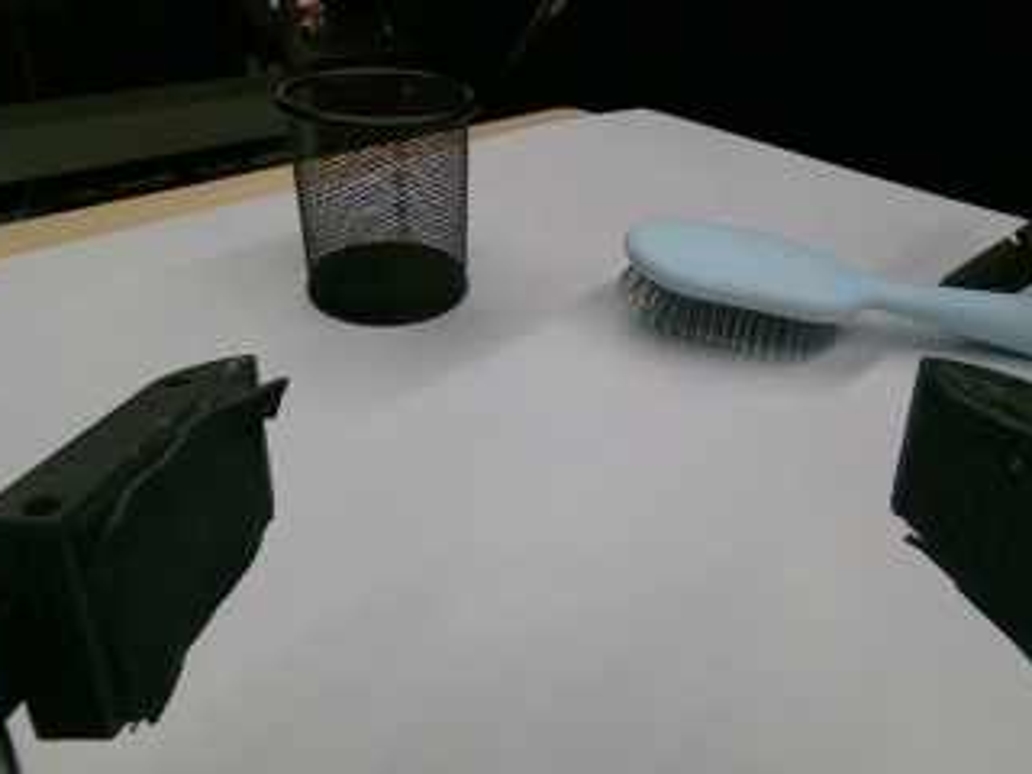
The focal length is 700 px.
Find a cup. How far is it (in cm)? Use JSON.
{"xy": [378, 120], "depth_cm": 28.0}
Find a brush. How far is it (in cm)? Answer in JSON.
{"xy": [736, 288], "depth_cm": 32.2}
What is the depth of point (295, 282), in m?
0.37
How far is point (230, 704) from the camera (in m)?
0.18
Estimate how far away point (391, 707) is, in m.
0.19
